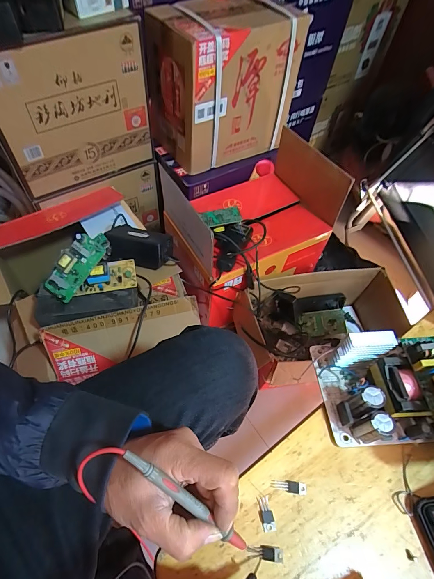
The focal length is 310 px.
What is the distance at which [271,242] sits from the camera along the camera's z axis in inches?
34.45

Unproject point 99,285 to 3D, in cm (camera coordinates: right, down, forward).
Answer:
(-23.5, -0.1, 59.6)

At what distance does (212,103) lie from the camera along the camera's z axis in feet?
2.694

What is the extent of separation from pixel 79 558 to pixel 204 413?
21.4cm

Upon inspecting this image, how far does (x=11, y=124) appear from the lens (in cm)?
71.0

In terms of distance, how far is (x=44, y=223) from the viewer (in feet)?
2.720

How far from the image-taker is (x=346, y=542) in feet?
0.795

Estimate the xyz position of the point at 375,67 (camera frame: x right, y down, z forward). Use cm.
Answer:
(58.7, -81.3, 140.3)

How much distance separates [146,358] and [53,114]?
0.686 meters

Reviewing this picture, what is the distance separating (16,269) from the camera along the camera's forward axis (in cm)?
93.9

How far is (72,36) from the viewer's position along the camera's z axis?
2.221 ft

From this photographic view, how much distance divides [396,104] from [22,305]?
1.310 meters

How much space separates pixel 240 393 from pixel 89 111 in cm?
79.4

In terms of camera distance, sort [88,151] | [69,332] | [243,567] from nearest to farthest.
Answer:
[243,567], [69,332], [88,151]

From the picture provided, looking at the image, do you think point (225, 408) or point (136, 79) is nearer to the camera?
point (225, 408)

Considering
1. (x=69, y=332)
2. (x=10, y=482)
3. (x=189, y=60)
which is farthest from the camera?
(x=189, y=60)

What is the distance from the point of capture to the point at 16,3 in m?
0.617

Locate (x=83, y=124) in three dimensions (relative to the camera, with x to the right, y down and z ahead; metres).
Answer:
(-0.335, -0.392, 0.810)

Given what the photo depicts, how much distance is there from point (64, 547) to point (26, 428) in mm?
161

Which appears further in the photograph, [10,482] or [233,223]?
[233,223]

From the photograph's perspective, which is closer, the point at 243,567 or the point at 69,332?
the point at 243,567

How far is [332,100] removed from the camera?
1399 millimetres

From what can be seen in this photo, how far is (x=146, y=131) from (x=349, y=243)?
780 mm
